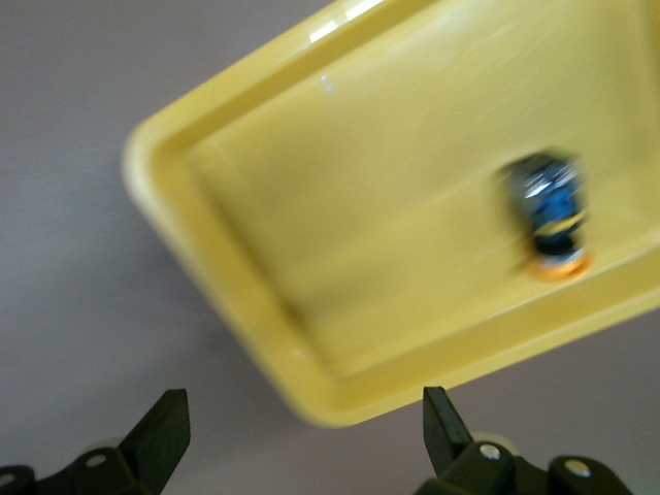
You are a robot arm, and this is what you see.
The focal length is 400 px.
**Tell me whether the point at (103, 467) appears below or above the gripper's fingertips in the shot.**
below

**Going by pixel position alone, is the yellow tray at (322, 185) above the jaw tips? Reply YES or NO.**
YES

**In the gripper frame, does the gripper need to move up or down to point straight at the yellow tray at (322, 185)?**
up

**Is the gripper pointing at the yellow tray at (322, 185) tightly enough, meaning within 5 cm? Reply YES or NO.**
NO

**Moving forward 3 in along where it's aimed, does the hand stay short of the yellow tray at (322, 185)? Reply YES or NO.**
YES

